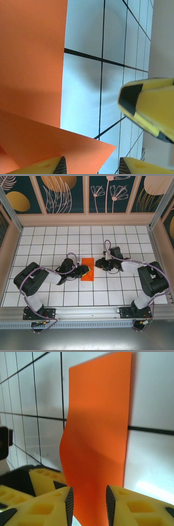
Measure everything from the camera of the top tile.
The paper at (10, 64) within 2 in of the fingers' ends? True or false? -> false
